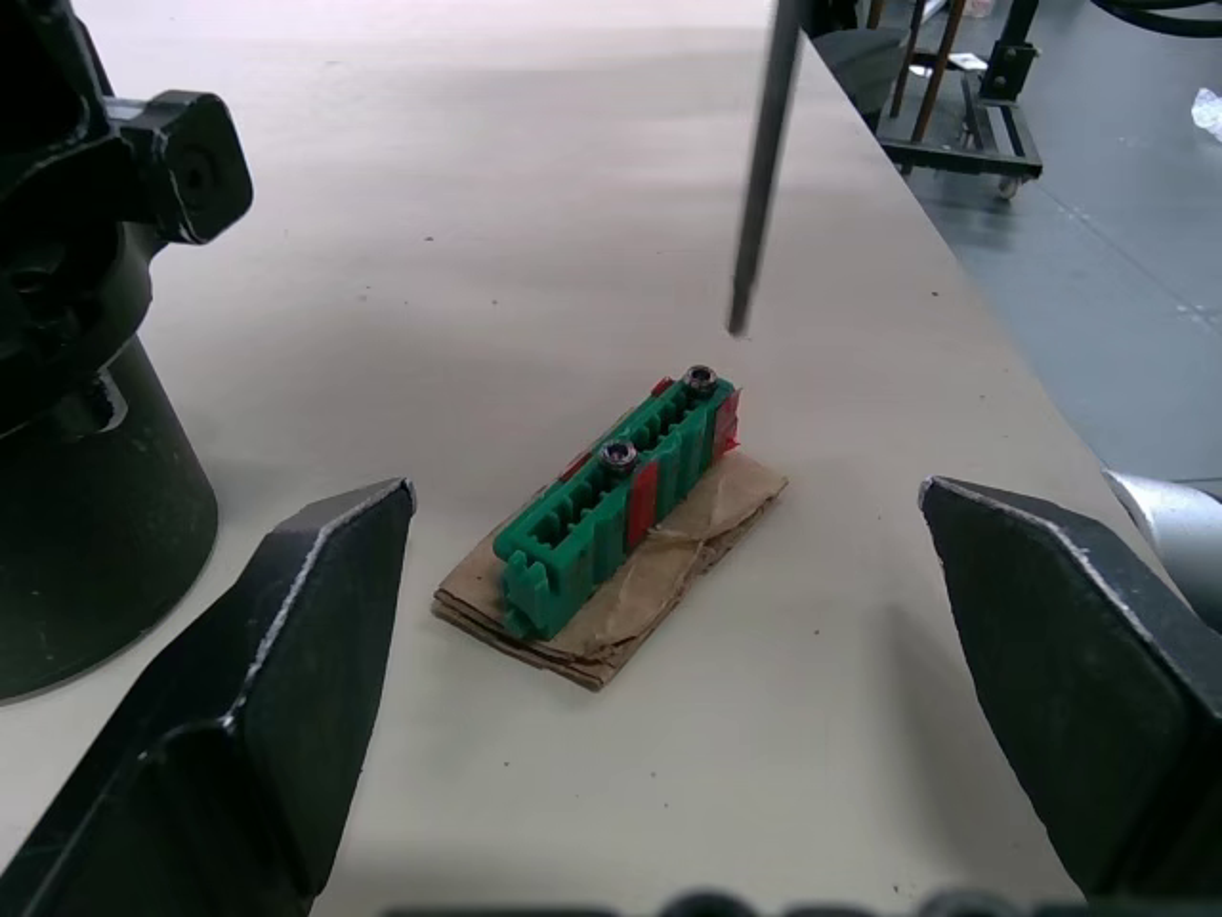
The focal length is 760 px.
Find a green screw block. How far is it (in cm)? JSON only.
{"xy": [569, 539], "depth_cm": 9.9}
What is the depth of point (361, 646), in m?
0.079
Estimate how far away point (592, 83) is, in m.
0.276
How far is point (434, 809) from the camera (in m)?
0.086
